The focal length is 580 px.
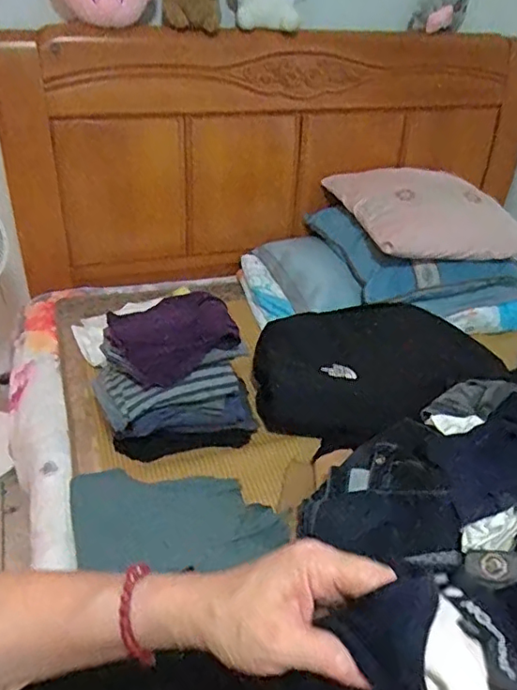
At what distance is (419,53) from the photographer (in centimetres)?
150.2

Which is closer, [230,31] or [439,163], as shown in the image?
[230,31]

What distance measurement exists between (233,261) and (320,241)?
31.3 centimetres

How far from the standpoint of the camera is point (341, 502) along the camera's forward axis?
3.263ft

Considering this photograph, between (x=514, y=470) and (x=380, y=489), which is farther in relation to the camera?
(x=380, y=489)

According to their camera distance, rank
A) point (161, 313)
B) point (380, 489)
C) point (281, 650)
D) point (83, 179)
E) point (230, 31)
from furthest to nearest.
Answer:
point (83, 179)
point (230, 31)
point (161, 313)
point (380, 489)
point (281, 650)

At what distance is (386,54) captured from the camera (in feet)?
4.846

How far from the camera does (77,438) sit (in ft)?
3.790

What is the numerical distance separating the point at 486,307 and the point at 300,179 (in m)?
0.624

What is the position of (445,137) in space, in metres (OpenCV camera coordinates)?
(0.544, -0.604, 1.680)

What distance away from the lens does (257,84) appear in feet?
4.691

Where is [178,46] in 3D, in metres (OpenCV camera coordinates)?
(-0.181, -0.677, 1.309)

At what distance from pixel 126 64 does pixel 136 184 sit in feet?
1.141

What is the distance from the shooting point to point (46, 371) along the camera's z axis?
129.7 centimetres

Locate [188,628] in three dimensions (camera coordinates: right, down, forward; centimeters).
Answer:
(-3.6, 14.6, 30.2)

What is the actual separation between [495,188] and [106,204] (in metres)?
1.176

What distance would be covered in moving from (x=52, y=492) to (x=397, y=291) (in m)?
0.902

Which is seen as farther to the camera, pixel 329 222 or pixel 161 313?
pixel 329 222

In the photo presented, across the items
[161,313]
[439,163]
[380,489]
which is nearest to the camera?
[380,489]

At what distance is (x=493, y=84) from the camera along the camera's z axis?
1.609m

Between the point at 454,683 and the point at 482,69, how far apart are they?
5.525 ft

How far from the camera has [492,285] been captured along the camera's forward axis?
1.511 meters

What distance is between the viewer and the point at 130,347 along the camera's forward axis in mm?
1083
